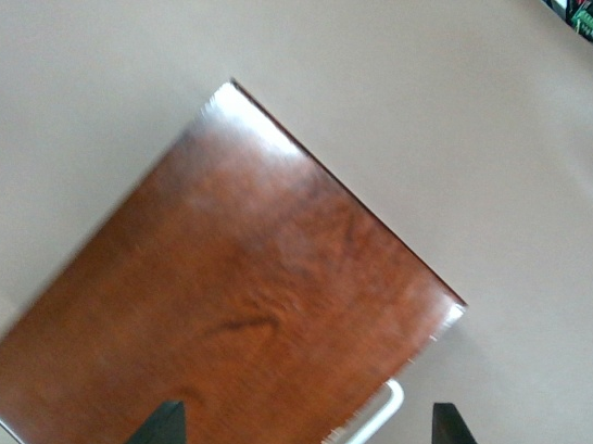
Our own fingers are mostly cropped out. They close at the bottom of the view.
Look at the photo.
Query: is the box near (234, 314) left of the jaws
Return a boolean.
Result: true
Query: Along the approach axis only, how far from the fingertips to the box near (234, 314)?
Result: 17.3 centimetres
